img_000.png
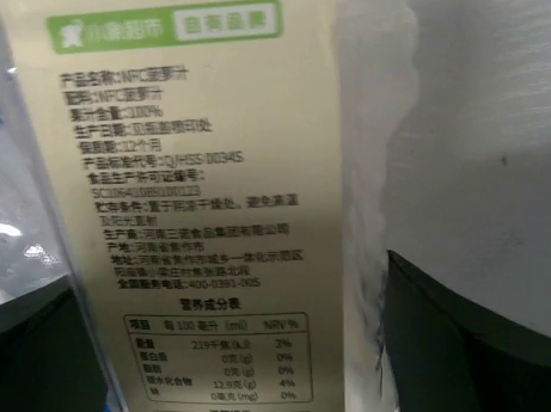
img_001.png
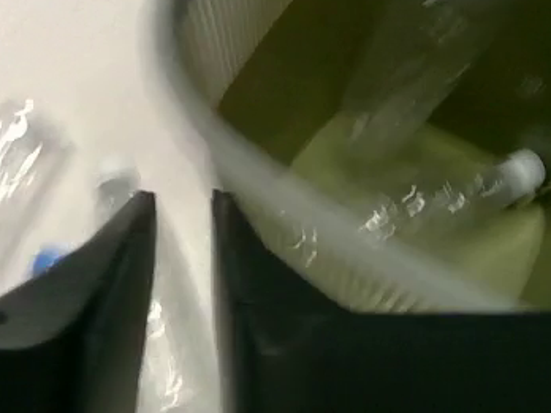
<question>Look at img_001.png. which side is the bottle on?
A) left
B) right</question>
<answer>B) right</answer>
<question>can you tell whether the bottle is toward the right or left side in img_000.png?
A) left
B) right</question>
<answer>A) left</answer>
